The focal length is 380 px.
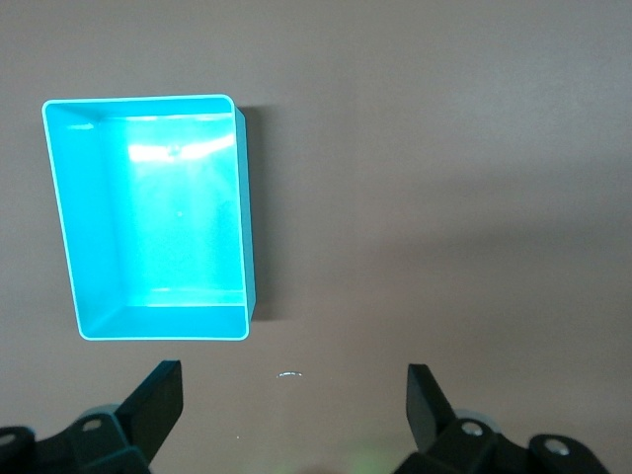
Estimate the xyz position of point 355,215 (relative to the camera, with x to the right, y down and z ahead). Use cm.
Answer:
(5.5, -3.9, 58.8)

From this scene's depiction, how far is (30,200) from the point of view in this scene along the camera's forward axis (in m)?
0.60

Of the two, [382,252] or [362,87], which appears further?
[382,252]

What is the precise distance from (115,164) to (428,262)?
50.6 cm

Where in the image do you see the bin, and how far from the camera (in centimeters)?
[69, 237], 51.1 centimeters

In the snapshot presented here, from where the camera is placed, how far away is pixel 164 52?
54.5 cm

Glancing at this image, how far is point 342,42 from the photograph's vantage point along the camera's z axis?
1.758 ft

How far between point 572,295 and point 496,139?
0.922 feet

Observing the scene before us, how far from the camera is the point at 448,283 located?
0.61 meters

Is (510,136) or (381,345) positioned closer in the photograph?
(510,136)

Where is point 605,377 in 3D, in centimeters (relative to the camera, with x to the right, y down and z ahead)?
(48.0, 22.9, 63.6)

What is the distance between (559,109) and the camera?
21.52 inches

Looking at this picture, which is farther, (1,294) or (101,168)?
(1,294)

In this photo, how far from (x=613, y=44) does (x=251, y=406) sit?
30.77 inches

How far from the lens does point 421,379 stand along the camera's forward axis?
0.13 meters

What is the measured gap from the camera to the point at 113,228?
0.60m

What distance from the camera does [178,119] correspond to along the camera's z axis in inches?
22.21

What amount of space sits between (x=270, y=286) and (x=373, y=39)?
0.40 m
